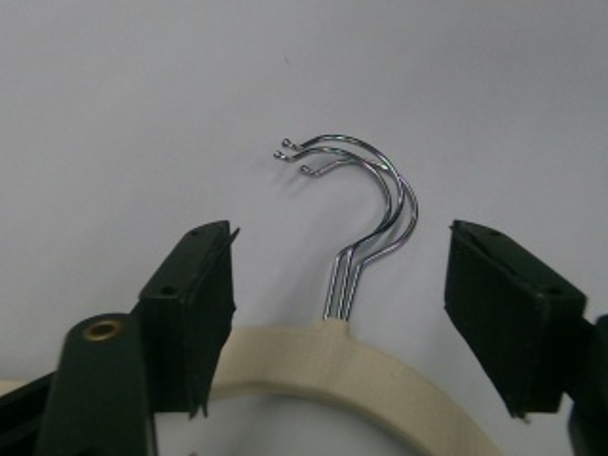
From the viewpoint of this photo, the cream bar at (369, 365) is 5.4 inches away.
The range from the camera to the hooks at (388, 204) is 6.8 inches.
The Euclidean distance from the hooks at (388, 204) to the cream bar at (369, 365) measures 2.7 inches.
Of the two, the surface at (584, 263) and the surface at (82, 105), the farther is the surface at (82, 105).
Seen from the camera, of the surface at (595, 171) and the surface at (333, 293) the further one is the surface at (595, 171).
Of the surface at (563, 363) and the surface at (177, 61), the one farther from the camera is the surface at (177, 61).
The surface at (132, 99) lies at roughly 7.9 inches from the camera.
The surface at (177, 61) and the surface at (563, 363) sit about 8.3 inches from each other.
